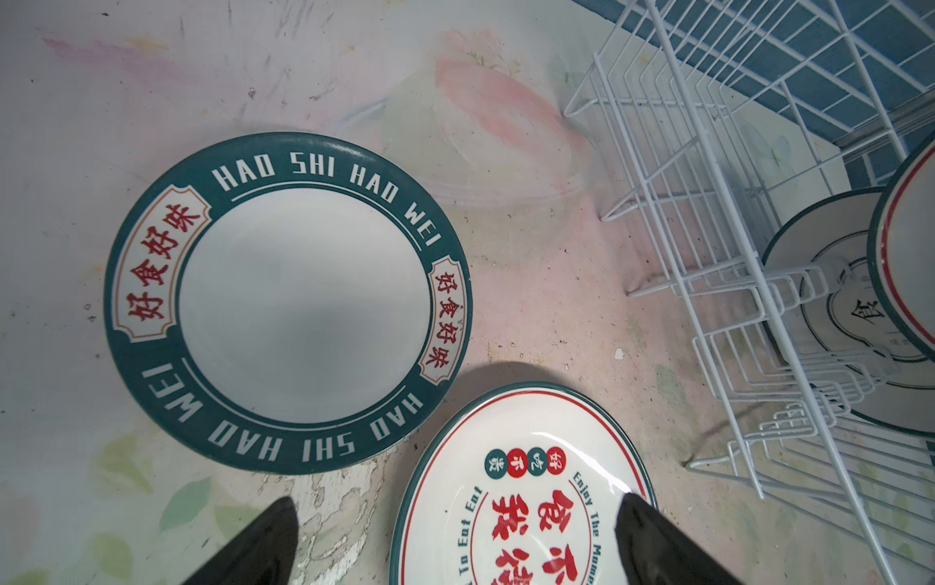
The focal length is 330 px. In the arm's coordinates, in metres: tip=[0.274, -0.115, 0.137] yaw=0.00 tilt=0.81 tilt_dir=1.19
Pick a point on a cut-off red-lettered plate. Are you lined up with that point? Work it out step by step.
Cut-off red-lettered plate: at (505, 435)
Going straight down, the gripper lands at: (377, 459)
Error right in the picture ≈ 0.089 m
Error up in the picture ≈ 0.012 m
Picture right, in the arm's axes = (cos(yaw), sin(yaw)) = (cos(0.00), sin(0.00)) = (1.000, 0.000)
Picture up, in the arm's axes = (-sin(yaw), cos(yaw)) = (0.000, 1.000)
Move = error right · picture right + error up · picture up = 0.089 · (1.000, 0.000) + 0.012 · (0.000, 1.000) = (0.089, 0.012) m
Target = tip + move = (0.274, -0.115) + (0.089, 0.012) = (0.363, -0.103) m
Length of the move = √(0.089² + 0.012²) = 0.090 m
Lined up (within 0.02 m)? 0.090 ≥ 0.02, so no
